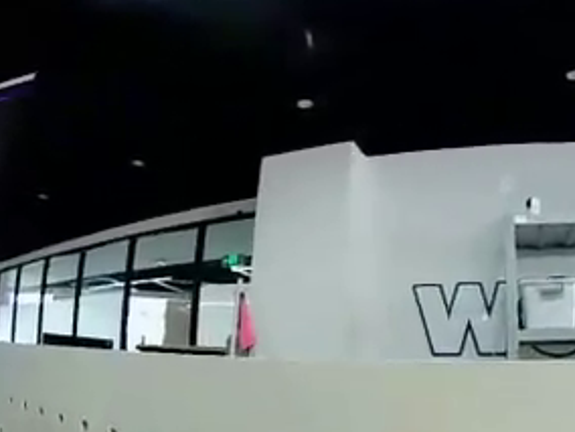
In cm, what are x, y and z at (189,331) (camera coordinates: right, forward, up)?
(-95.3, 388.9, -104.3)

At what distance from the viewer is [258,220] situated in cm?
307.1

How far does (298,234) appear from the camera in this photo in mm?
2861

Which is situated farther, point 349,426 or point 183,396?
point 183,396

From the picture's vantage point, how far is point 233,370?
146mm

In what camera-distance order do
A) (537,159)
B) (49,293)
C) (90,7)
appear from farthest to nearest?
(49,293) > (537,159) > (90,7)

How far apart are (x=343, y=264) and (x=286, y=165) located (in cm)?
90.3

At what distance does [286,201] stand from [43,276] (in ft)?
14.374

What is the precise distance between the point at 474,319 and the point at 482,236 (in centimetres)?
52.8

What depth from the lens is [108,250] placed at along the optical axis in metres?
4.857

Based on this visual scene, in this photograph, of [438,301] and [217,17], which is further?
[438,301]

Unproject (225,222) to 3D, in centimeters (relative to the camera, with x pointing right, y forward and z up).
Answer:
(-57.8, 401.0, -4.4)

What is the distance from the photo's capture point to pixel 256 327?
2782 millimetres

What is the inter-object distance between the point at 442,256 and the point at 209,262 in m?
2.249

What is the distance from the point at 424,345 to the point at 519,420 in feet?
8.377

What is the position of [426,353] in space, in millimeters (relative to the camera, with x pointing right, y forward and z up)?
(835, 2402, -828)

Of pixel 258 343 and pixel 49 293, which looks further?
pixel 49 293

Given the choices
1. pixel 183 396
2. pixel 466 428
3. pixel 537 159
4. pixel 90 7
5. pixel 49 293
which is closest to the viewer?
pixel 466 428

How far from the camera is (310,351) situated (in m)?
2.534

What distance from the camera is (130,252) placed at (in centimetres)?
461.5

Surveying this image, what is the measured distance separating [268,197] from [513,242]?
1.762m

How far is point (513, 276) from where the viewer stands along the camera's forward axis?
5.819ft

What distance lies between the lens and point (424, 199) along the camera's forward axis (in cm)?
274.4
